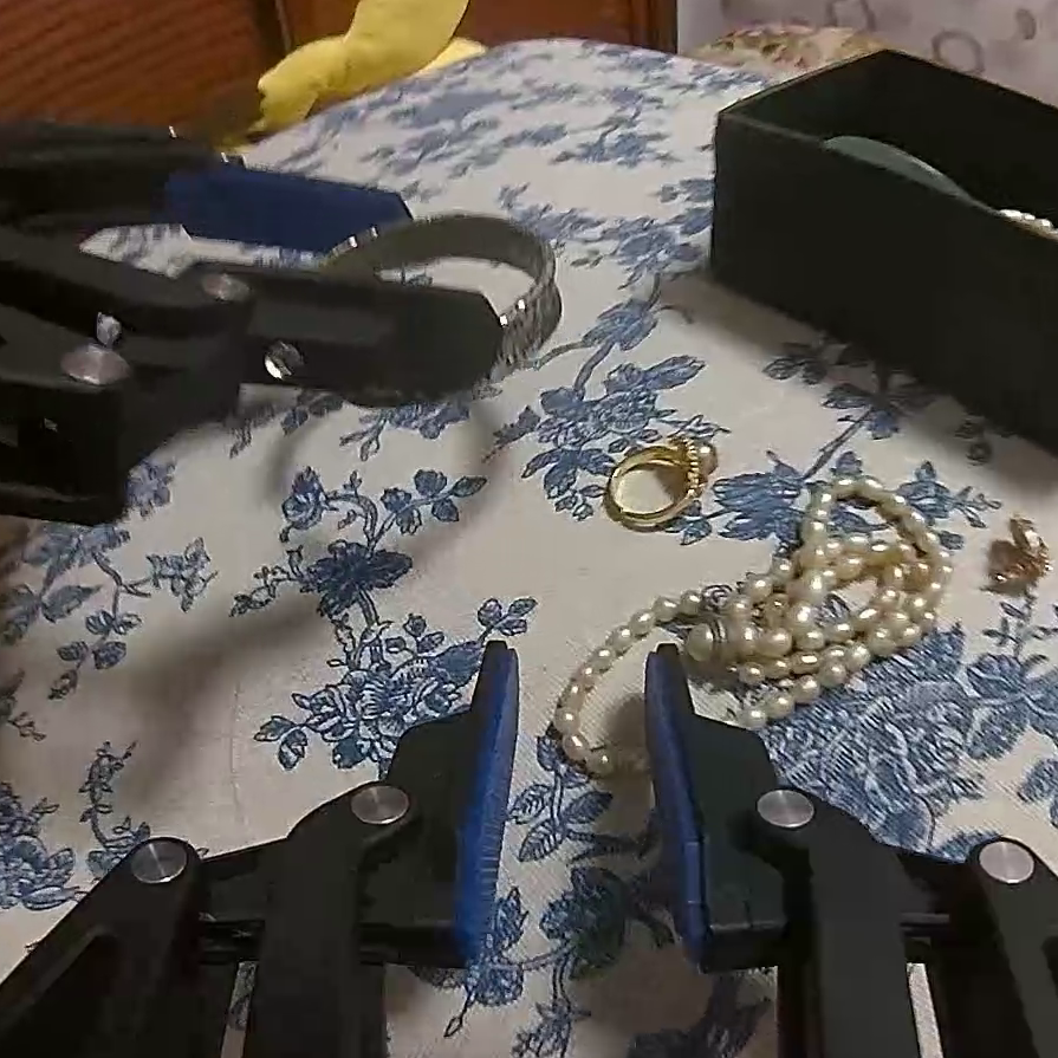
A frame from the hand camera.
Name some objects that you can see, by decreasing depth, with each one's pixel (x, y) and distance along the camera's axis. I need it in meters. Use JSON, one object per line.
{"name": "gold ring", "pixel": [687, 463], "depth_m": 0.167}
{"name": "pearl necklace", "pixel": [833, 604], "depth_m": 0.143}
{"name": "gold earring", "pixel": [1017, 563], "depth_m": 0.142}

